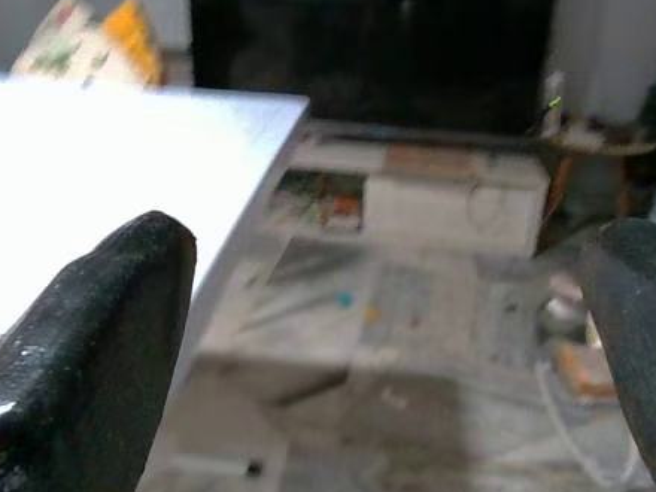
(1) Please determine whether point (358,479) is closer to the camera than point (239,240).
Solution: no
(2) Camera-to-point (640,243) range? No need to be exact.
Solution: about 87 mm
(3) Range to point (270,474)? No need to be exact.
Solution: about 1113 mm
(4) Are the camera and point (266,474) more than 2000 mm apart?
Solution: no
(5) Tell me if point (155,245) is nearer to the camera than 35 mm.
Solution: no
(6) What depth would a depth sensor at the camera report for point (82,340)? No need to be exact.
Solution: about 65 mm
